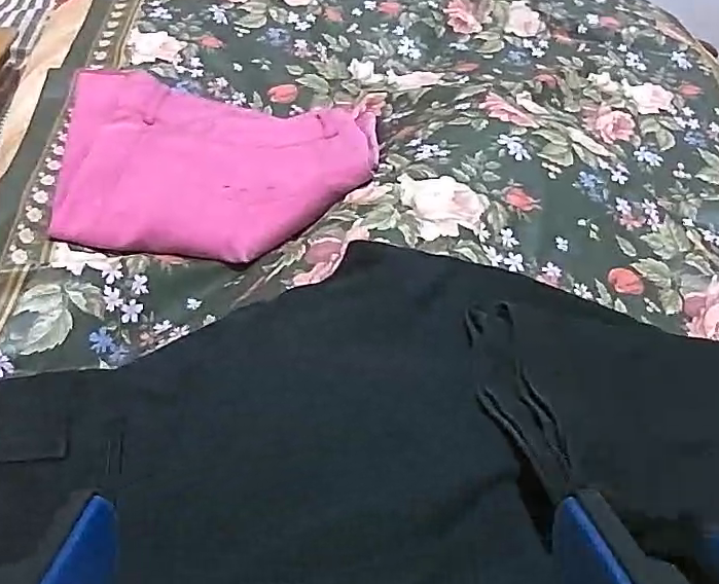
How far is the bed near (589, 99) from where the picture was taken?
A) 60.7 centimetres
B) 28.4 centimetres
A) 60.7 centimetres
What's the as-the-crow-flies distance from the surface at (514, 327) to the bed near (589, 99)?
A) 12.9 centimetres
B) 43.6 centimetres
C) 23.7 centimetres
B) 43.6 centimetres
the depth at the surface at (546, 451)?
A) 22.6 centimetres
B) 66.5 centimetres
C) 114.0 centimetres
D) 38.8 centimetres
A) 22.6 centimetres
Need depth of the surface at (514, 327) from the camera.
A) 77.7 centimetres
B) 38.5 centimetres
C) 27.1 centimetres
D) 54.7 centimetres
C) 27.1 centimetres
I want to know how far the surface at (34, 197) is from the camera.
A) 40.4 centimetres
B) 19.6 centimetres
A) 40.4 centimetres
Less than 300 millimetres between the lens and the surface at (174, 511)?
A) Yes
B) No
A) Yes
